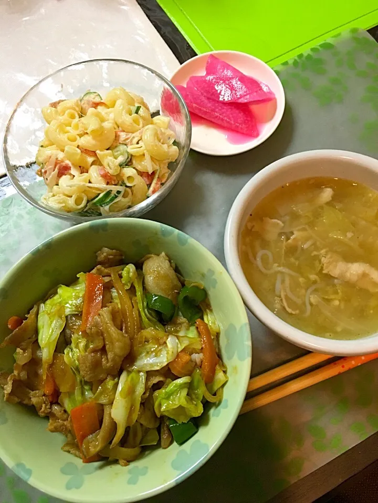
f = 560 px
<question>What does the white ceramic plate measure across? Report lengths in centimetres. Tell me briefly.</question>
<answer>Best guess: 10 cm.</answer>
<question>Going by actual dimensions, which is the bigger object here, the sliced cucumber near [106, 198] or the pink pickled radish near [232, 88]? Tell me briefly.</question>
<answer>The pink pickled radish comes out bigger.</answer>
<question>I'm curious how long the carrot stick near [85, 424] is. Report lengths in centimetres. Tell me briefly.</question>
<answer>4 cm or so.</answer>
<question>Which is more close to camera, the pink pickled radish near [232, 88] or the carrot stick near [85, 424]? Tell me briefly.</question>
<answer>The carrot stick.</answer>
